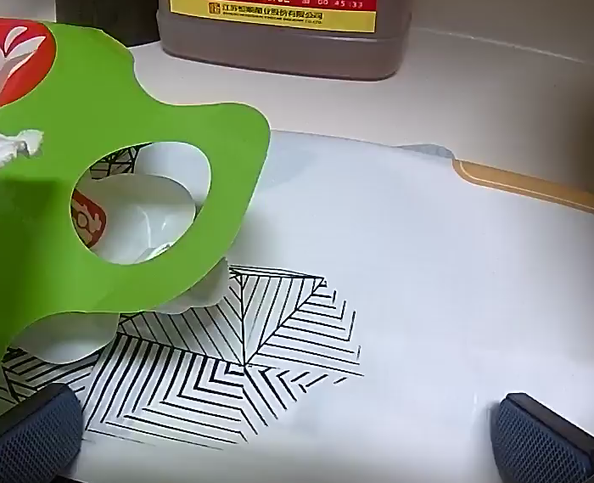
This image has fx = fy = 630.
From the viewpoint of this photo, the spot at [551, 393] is 0.142 metres away.
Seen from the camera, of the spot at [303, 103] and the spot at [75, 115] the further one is the spot at [303, 103].
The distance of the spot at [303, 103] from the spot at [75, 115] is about 0.174 metres.
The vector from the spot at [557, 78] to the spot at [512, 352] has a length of 0.252 metres.
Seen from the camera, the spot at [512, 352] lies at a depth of 0.152 metres.
